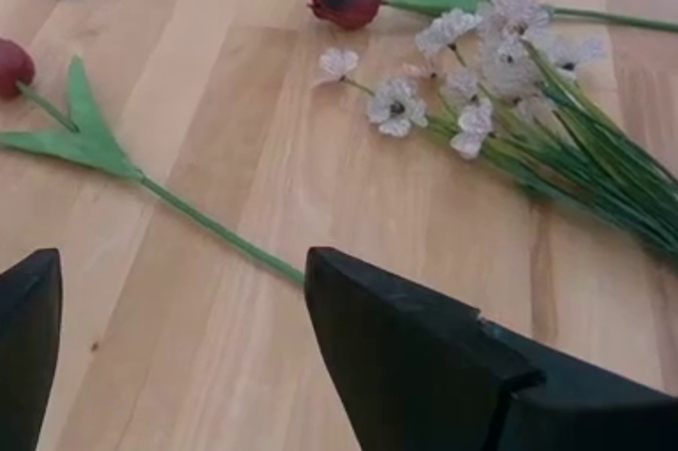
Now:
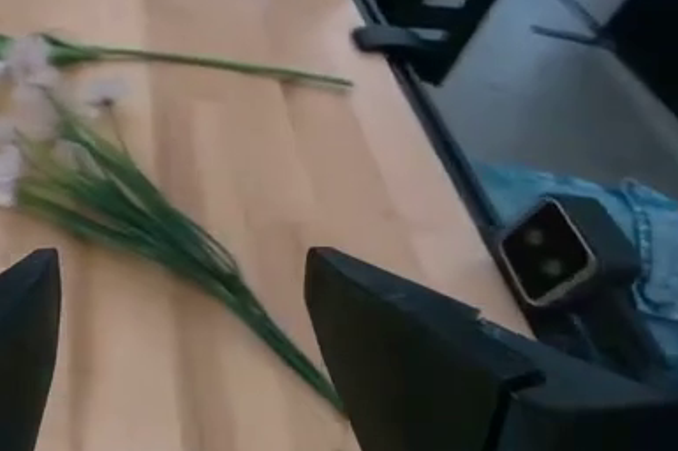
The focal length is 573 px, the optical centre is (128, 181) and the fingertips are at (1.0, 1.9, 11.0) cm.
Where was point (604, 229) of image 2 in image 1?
out of view
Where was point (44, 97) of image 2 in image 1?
[526, 54]
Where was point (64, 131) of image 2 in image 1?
[548, 90]
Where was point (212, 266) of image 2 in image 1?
out of view
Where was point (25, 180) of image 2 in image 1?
[490, 133]
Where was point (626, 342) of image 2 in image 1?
out of view
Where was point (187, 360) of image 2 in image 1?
[673, 351]
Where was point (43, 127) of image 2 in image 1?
[504, 84]
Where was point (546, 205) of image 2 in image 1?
out of view
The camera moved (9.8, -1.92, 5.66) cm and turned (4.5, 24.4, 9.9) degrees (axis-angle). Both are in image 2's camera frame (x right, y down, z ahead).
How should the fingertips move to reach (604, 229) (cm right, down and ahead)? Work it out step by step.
Match in image 1: out of view, so can't triangulate
Estimated depth: about 26.5 cm
Right of the camera: about 22.4 cm
Down from the camera: about 2.3 cm
From the fingertips = (right, down, depth) - fingertips = (22.4, 2.3, 26.5) - (1.0, 1.9, 11.0) = (21.4, 0.4, 15.5) cm
Between the fingers? no
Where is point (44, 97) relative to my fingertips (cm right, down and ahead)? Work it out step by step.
Match in image 1: (526, 54)
Lens distortion: small
Corrected for the turn = (526, 54) rotated by (-4.5, -24.4, -9.9) degrees = (213, 81)
Disparity in x = 213 - 44 = 169 px
Pixels from centre = 213 - 128 = 85 px
Depth = (focal length * move right - pixels from centre * move ahead) / disparity = (573 * 9.8 - 85 * 5.66) / 169 = (5615.4 - 481.1) / 169 = 5134.3 / 169 = 30.4 cm
Right of the camera = (x - centre x) * depth / focal length = (44 - 128) * 30.4 / 573 = -4.5 cm
Down from the camera = (y - centre y) * depth / focal length = (97 - 181) * 30.4 / 573 = -4.5 cm
From the fingertips = (right, down, depth) - fingertips = (-4.5, -4.5, 30.4) - (1.0, 1.9, 11.0) = (-5.5, -6.4, 19.4) cm
Between the fingers? no
